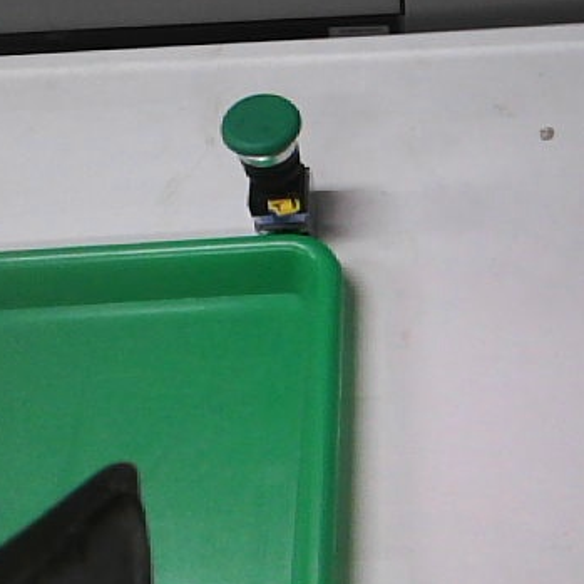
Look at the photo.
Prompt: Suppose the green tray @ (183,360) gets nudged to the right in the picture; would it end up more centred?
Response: Yes

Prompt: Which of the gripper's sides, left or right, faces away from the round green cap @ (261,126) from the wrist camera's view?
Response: Right

